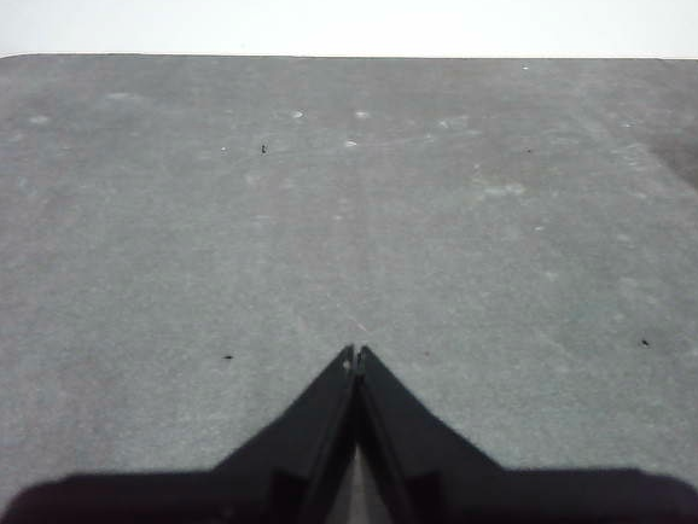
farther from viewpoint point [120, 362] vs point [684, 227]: point [684, 227]
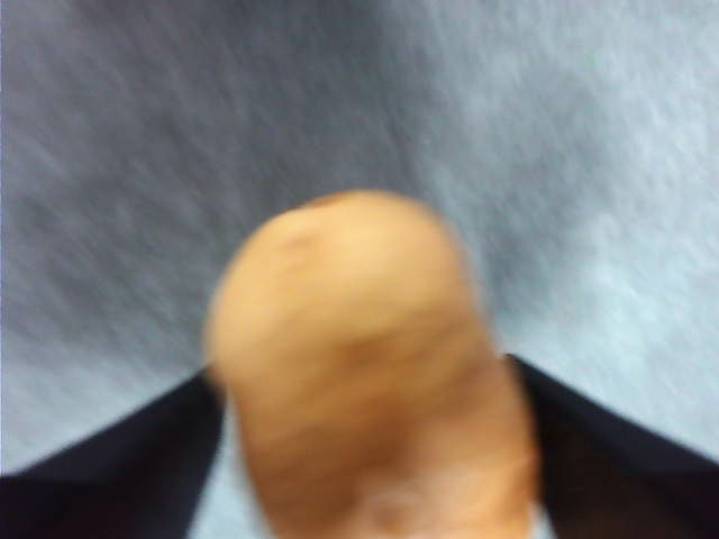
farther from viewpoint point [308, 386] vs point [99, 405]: point [99, 405]
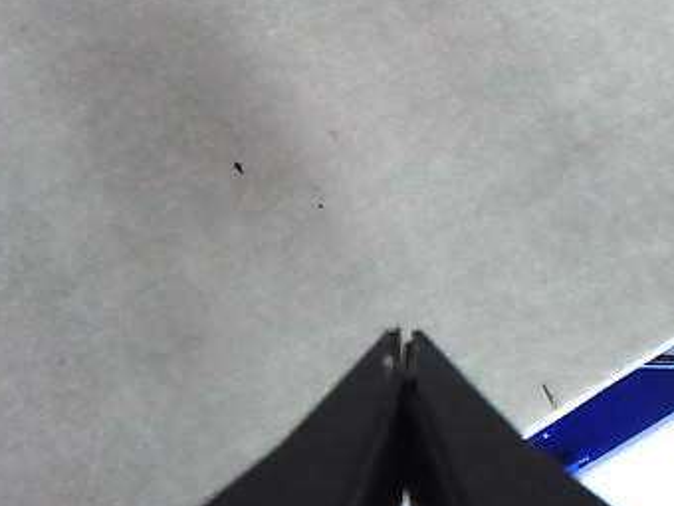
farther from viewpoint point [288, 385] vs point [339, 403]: point [288, 385]
